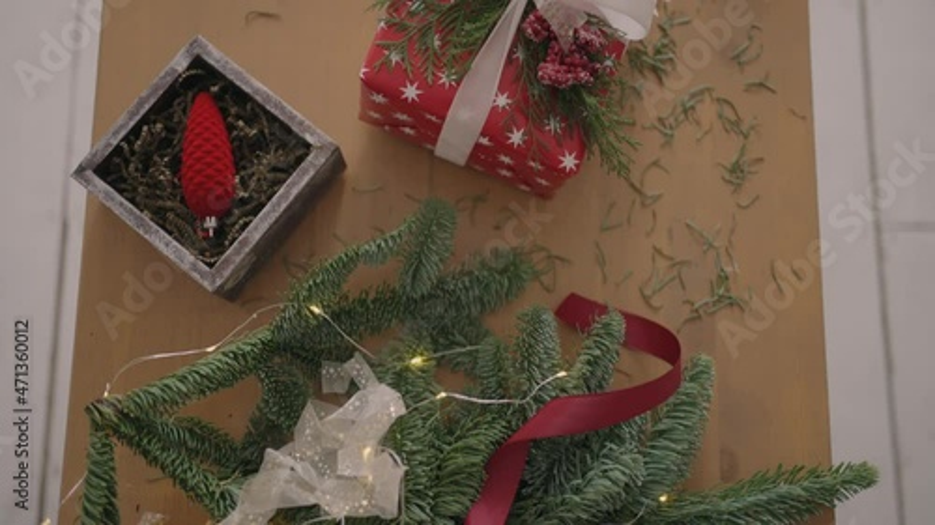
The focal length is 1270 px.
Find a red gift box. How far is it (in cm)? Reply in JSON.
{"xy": [500, 131], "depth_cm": 95.4}
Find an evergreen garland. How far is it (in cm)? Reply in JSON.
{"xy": [440, 425], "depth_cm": 89.7}
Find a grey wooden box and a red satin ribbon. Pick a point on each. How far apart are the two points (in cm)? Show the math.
Grey wooden box: pixel (264, 219), depth ~ 95.4 cm
Red satin ribbon: pixel (578, 408), depth ~ 88.2 cm
Gap across the image ~ 26.5 cm
Depth gap = 95.4 - 88.2 = 7.2 cm
Distance = sqrt(gap across the image**2 + depth gap**2) = sqrt(26.5**2 + 7.2**2) = 27.5 cm
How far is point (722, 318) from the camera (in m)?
1.072
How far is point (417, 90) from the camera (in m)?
0.946
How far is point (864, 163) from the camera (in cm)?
109.7
